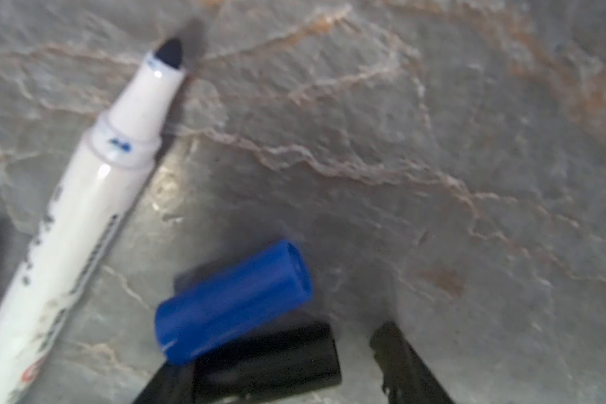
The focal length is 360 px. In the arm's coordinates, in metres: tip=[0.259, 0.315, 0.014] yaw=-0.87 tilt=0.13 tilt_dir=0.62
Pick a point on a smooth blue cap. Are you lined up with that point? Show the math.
Smooth blue cap: pixel (232, 301)
Where the gripper would land: (289, 360)
Error right in the image ≈ -0.013 m
Error up in the image ≈ 0.024 m
Image right, in the arm's axes = (cos(yaw), sin(yaw)) = (cos(-0.87), sin(-0.87)) = (0.645, -0.764)
Image up, in the arm's axes = (-sin(yaw), cos(yaw)) = (0.764, 0.645)
Move = error right × image right + error up × image up = -0.013 × (0.645, -0.764) + 0.024 × (0.764, 0.645) = (0.010, 0.025) m
Goal = tip + move = (0.259, 0.315) + (0.010, 0.025) = (0.269, 0.340) m
Distance to move = √(0.010² + 0.025²) = 0.027 m
Lined up (within 0.02 m)? 0.027 ≥ 0.02, so no
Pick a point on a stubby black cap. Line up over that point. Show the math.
Stubby black cap: pixel (269, 366)
Where the gripper would land: (289, 360)
Error right in the image ≈ -0.004 m
Error up in the image ≈ 0.005 m
Image right, in the arm's axes = (cos(yaw), sin(yaw)) = (cos(-0.87), sin(-0.87)) = (0.645, -0.764)
Image up, in the arm's axes = (-sin(yaw), cos(yaw)) = (0.764, 0.645)
Move = error right × image right + error up × image up = -0.004 × (0.645, -0.764) + 0.005 × (0.764, 0.645) = (0.001, 0.006) m
Goal = tip + move = (0.259, 0.315) + (0.001, 0.006) = (0.260, 0.321) m
Distance to move = √(0.001² + 0.006²) = 0.006 m
Lined up before moving (within 0.02 m)? 0.006 < 0.02, so yes
